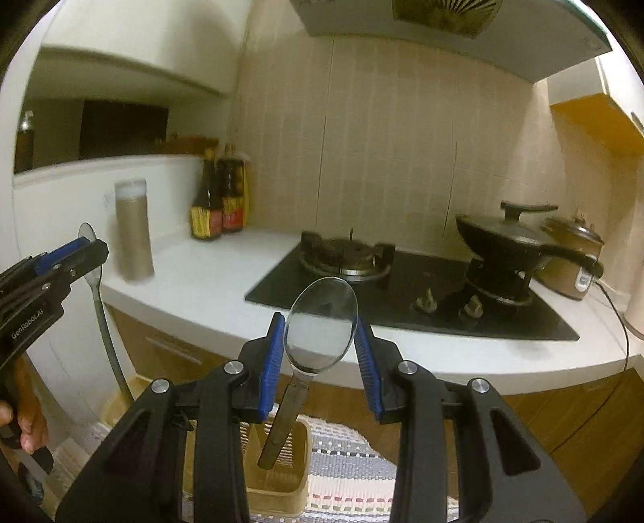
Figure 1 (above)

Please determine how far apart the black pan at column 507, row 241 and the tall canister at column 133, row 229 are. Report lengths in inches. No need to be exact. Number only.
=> 29
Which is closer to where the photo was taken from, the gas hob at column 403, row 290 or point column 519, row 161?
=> gas hob at column 403, row 290
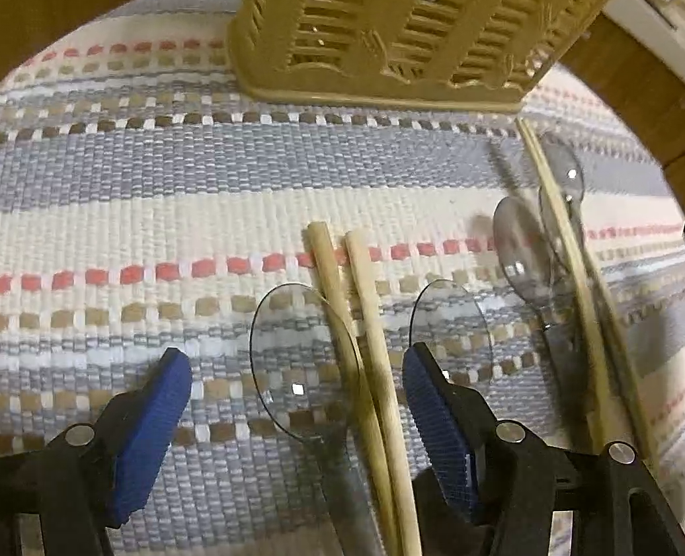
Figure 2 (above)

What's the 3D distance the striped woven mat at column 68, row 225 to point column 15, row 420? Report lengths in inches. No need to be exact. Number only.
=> 3
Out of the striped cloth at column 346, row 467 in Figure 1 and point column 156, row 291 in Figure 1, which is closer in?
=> striped cloth at column 346, row 467 in Figure 1
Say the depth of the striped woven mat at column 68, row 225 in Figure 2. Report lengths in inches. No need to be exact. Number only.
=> 5
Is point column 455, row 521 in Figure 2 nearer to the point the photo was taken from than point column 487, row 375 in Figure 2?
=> yes
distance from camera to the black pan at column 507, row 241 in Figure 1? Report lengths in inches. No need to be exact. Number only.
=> 16
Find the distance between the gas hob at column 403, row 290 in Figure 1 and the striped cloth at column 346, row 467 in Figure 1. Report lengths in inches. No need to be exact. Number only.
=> 14
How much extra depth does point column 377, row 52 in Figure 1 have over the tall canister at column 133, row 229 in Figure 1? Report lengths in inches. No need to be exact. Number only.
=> 10
